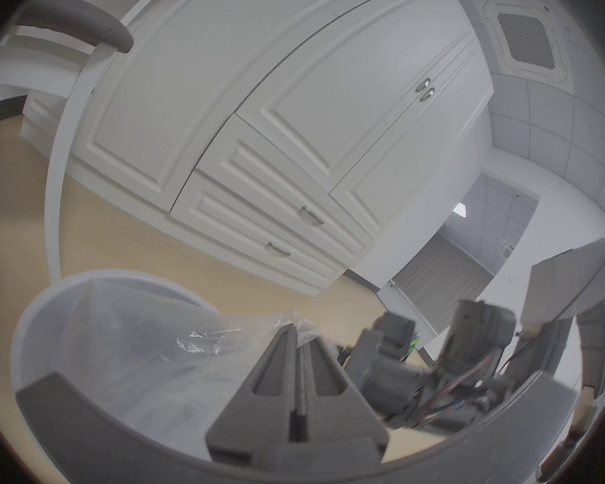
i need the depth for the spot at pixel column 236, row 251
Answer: It's roughly 629mm from the lens.
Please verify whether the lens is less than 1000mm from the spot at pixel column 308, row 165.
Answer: Yes.
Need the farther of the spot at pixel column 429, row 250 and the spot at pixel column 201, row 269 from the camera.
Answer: The spot at pixel column 429, row 250, it's more distant.
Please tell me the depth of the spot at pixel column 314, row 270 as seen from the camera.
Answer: The spot at pixel column 314, row 270 sits about 813mm away.
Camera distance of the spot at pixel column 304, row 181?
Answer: Close to 543mm.
